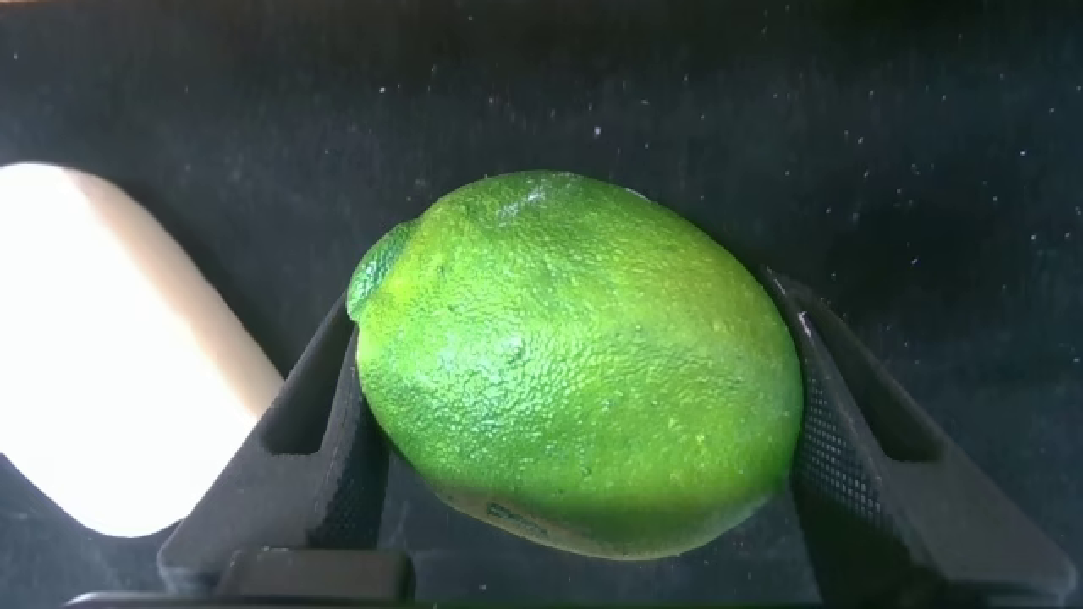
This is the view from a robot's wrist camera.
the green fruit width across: 7 centimetres
